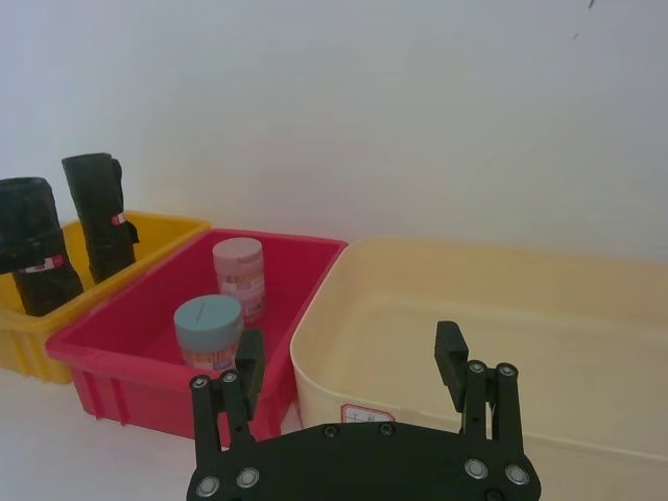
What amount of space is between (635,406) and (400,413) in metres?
0.25

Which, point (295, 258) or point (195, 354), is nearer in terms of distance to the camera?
point (195, 354)

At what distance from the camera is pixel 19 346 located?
346 mm

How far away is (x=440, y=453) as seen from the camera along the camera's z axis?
0.11 m

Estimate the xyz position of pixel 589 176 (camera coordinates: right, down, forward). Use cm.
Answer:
(26.8, -7.7, 42.4)

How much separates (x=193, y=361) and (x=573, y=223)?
41.4 centimetres

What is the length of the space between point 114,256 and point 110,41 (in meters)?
0.28

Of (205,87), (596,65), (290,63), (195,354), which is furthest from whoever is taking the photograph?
(205,87)

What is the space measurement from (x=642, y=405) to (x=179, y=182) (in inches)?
23.08

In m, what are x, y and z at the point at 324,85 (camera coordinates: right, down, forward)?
(-0.008, -0.184, 0.454)

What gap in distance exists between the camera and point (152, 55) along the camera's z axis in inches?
20.08

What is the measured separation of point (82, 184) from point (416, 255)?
0.37 metres

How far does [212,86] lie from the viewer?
50.3 centimetres

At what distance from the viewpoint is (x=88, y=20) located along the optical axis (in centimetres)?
51.6

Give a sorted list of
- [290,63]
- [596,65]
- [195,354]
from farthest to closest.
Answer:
[290,63] → [596,65] → [195,354]

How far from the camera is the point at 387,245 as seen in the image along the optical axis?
0.46 meters

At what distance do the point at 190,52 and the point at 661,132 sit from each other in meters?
0.51

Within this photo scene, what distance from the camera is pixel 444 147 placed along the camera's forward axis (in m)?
0.45

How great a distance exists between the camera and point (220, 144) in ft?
1.78

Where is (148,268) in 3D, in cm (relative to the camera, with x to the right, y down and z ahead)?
(-18.6, 1.8, 41.7)

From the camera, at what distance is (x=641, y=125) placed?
0.39 meters

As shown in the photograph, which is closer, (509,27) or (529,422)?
(529,422)
